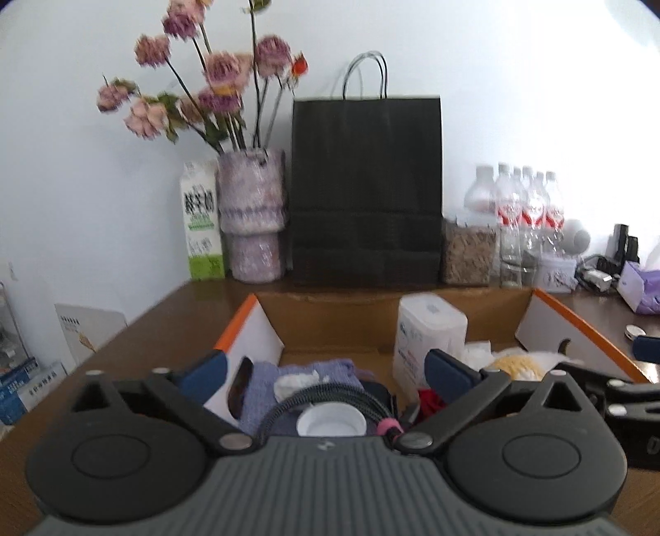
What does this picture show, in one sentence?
A black gripper reaches toward an open cardboard box of assorted items on a dark wooden table, with a vase of flowers and a black paper bag behind it.
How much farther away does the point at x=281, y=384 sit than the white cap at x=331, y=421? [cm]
Around 3.4 cm deeper.
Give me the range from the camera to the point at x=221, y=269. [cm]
58.9 cm, roughly.
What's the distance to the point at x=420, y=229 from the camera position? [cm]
49.1 cm, roughly.
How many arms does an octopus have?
An octopus has eight arms.
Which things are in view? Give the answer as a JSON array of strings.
["black gripper", "open cardboard box", "vase of flowers", "green and white carton", "black paper bag", "clear plastic bottles", "bluish-purple cloth", "white container", "black hose or cable", "dark wooden table"]
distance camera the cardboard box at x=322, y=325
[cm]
About 32.9 cm from the camera.
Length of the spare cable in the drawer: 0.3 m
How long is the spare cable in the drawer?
0.3 m
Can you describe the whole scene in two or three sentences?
A dark brown table stands against a plain white wall, with an open box of mixed items in the middle and a black gripper in the foreground. Behind the box are a vase of pink and purple flowers, a green and white carton, a black paper bag and a group of clear plastic bottles. More small items sit toward the right side of the table.
